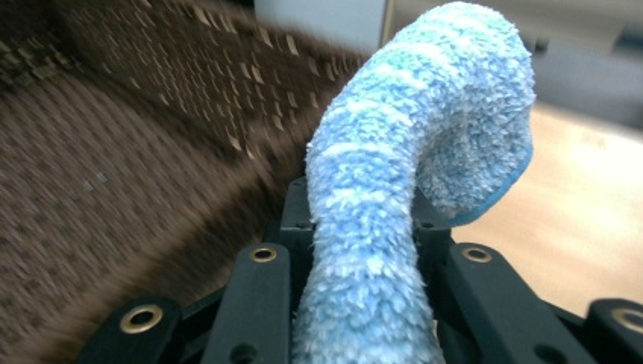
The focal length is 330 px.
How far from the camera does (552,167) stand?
28.2 centimetres

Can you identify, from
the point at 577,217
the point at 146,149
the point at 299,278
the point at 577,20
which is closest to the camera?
the point at 299,278

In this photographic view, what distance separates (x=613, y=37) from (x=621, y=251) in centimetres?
129.6

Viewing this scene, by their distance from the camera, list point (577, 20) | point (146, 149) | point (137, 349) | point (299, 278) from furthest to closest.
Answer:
point (577, 20) → point (146, 149) → point (299, 278) → point (137, 349)

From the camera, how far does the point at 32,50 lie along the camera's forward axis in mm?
332

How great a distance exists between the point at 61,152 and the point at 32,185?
0.037 meters

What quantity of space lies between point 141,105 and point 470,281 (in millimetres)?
340

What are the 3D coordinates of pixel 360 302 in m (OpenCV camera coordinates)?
(0.008, 0.023, 0.063)

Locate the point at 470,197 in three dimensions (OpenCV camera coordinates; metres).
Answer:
(0.062, 0.007, 0.135)

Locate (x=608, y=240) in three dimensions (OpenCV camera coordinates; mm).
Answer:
(203, 41, 231)

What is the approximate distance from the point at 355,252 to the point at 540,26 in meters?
1.486

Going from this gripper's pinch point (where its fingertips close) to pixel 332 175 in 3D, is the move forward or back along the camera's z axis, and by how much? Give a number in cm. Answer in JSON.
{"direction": "back", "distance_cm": 3.0}

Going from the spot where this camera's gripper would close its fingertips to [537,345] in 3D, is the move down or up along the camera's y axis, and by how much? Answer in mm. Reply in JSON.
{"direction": "down", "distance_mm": 18}

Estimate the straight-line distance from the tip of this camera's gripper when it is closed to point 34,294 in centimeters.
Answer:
20.1

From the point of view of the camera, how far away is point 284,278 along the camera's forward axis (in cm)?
6.4

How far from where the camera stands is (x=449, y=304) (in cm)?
7.1

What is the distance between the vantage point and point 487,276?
0.213ft

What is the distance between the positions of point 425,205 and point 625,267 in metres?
0.220

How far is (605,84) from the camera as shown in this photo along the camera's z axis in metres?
1.561

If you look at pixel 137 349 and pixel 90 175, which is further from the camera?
pixel 90 175

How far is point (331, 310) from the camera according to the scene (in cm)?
6.4

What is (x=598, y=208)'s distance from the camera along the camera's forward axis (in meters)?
0.251

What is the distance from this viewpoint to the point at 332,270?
0.069 m

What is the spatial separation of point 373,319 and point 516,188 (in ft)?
0.819

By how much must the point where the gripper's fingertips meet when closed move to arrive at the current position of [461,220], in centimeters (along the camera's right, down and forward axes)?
(5.2, 1.0, 3.0)

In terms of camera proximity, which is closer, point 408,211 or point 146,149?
point 408,211

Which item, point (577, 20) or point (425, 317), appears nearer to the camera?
point (425, 317)
